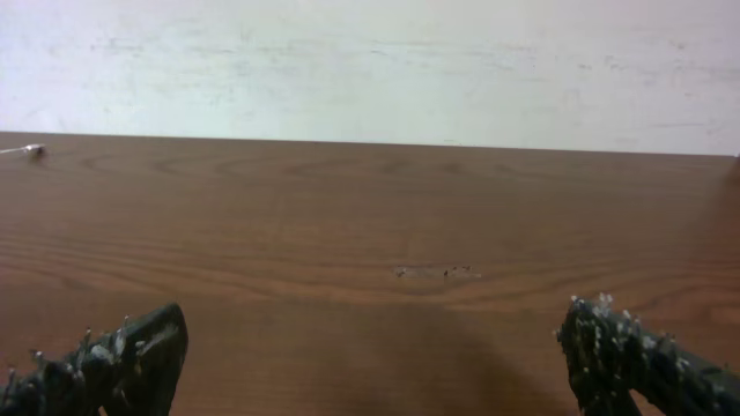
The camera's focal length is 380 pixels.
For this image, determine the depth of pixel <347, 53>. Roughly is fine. 532 millimetres.
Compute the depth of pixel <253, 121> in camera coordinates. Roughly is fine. 594 millimetres.
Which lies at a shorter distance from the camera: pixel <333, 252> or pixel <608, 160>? Pixel <333, 252>.
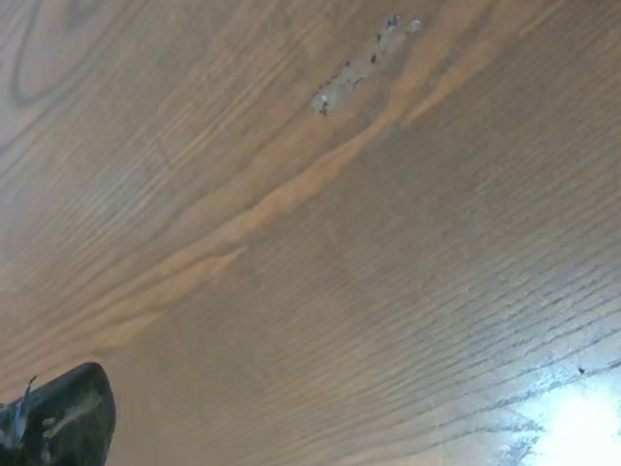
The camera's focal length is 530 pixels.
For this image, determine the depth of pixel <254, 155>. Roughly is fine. 355 millimetres.
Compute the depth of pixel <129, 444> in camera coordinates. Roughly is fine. 465 millimetres.
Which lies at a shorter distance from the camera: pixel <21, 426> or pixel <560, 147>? Pixel <21, 426>.
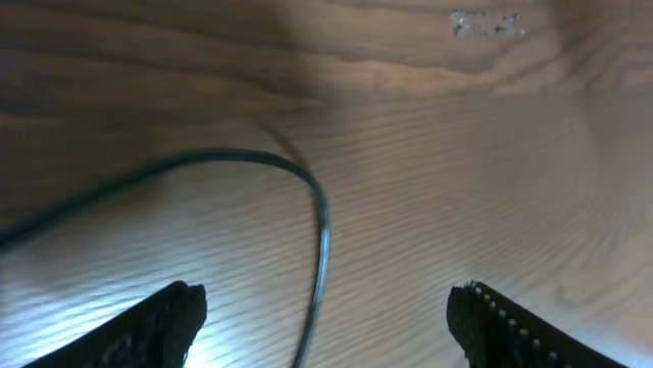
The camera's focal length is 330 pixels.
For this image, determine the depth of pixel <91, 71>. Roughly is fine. 109 millimetres.
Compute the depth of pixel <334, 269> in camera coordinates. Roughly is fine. 169 millimetres.
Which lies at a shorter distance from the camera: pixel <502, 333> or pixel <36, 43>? Pixel <502, 333>.
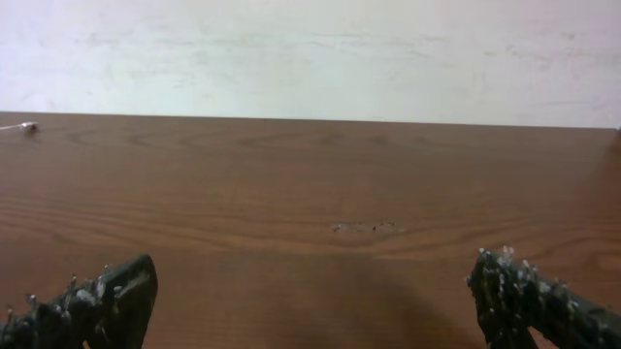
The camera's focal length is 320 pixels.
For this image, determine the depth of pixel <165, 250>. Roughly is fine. 324 millimetres.
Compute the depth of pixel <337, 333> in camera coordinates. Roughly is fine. 251 millimetres.
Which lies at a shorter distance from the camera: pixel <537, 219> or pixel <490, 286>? Pixel <490, 286>.
